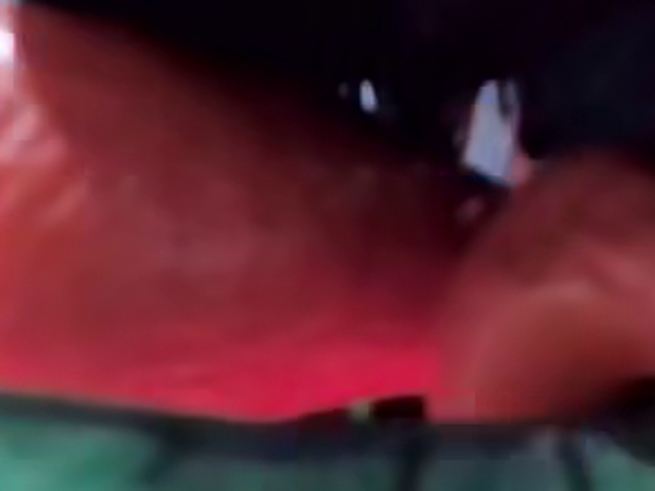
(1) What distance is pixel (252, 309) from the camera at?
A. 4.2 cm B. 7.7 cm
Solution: B
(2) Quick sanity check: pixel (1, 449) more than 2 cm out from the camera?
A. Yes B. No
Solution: A
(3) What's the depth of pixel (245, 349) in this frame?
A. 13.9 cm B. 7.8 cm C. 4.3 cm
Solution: B
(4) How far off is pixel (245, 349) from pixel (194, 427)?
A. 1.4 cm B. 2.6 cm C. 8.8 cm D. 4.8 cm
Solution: A
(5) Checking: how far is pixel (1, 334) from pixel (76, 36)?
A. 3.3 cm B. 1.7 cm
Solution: A
